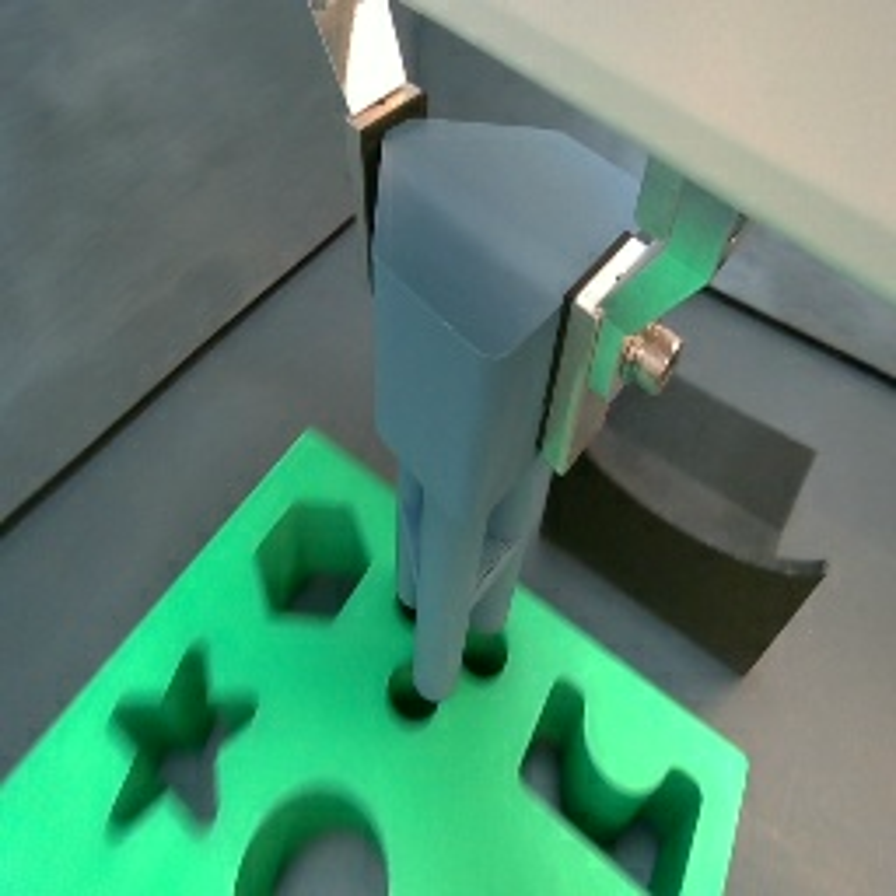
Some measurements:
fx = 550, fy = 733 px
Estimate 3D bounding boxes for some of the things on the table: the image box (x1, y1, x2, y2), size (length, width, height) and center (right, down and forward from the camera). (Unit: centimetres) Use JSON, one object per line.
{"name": "black curved block", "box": [542, 382, 826, 672], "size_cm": [11.5, 10.5, 6.3], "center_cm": [13.2, 1.3, 30.3]}

